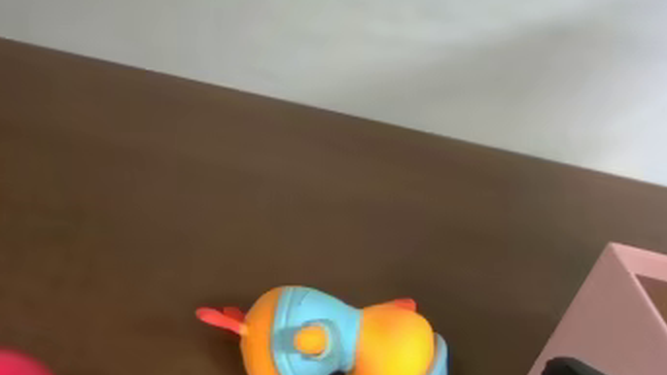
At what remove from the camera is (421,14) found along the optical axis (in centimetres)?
58.2

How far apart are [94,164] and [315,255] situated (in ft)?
0.573

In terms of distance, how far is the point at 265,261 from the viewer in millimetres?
401

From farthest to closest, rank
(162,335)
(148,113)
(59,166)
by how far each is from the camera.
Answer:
(148,113) → (59,166) → (162,335)

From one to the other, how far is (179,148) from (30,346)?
0.229m

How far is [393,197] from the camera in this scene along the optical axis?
0.512m

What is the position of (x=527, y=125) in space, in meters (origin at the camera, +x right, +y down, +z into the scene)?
(0.183, -0.060, 0.637)

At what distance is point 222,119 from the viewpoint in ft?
1.822

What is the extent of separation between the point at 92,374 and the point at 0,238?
0.117 m

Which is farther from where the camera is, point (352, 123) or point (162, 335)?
point (352, 123)

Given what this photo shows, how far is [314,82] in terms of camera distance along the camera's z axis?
0.614 m

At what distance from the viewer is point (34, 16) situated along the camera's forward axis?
57.6cm

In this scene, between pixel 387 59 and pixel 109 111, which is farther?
pixel 387 59

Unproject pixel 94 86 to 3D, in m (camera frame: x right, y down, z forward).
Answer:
(-0.218, -0.092, 0.550)

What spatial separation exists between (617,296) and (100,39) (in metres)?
0.492

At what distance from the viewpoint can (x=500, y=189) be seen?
57.2 centimetres

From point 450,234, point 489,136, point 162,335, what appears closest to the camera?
point 162,335

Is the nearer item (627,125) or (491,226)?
(491,226)

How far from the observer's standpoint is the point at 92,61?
0.596 meters

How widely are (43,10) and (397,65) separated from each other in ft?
1.129

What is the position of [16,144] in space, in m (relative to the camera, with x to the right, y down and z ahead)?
(-0.234, -0.032, 0.439)

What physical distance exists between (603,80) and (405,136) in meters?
0.185

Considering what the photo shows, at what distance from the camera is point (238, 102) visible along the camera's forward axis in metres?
0.596
